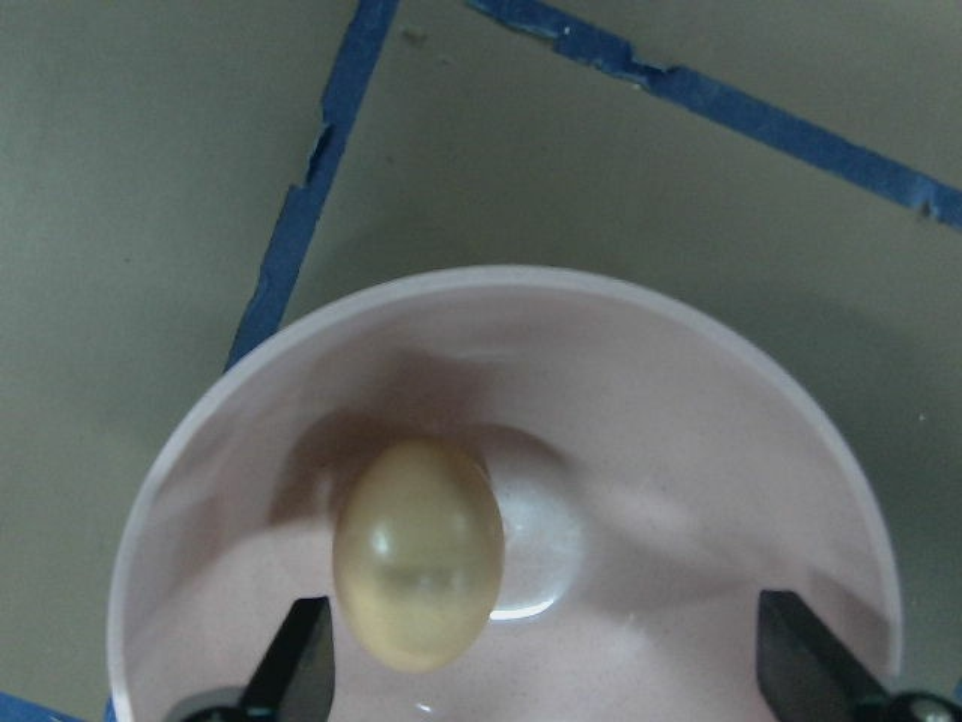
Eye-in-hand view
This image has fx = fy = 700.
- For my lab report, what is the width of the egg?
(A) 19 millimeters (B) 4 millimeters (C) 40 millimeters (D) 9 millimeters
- C
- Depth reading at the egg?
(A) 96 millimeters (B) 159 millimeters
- B
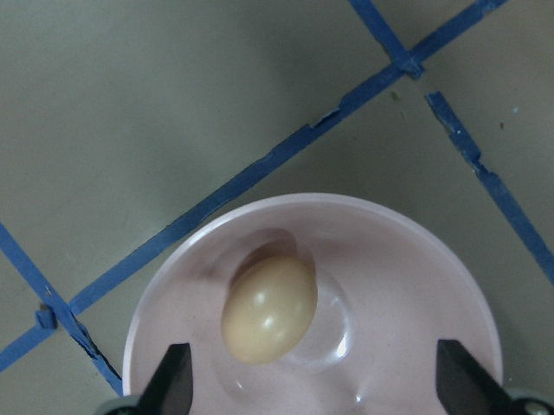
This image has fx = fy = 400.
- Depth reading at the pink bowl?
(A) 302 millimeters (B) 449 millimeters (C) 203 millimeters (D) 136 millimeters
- C
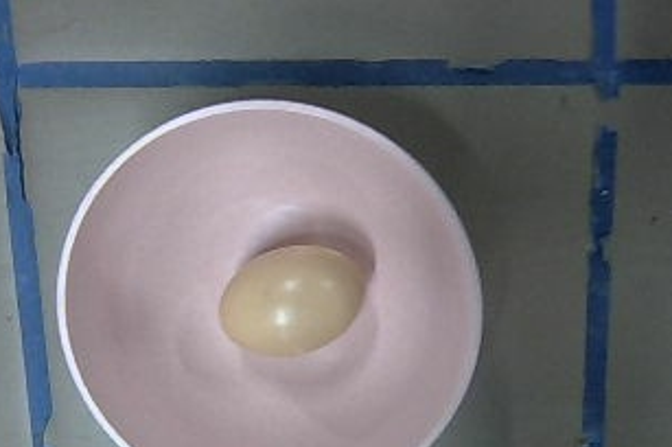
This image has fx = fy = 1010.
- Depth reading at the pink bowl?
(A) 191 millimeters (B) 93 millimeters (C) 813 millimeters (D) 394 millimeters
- D
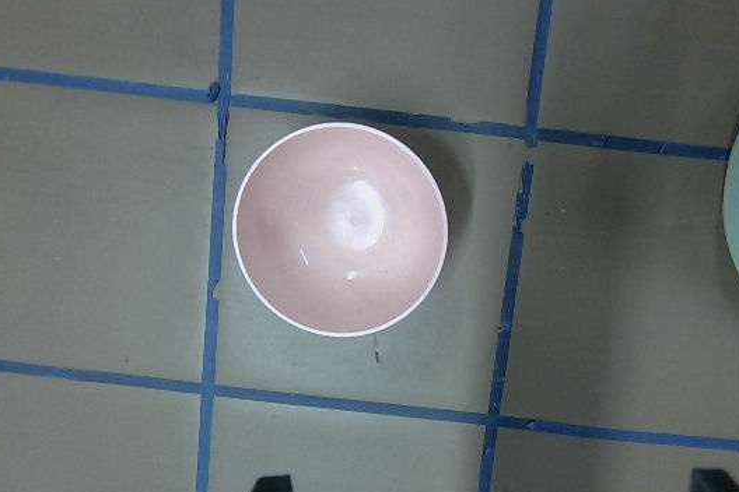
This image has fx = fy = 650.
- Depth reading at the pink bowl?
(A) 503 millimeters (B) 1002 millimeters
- A
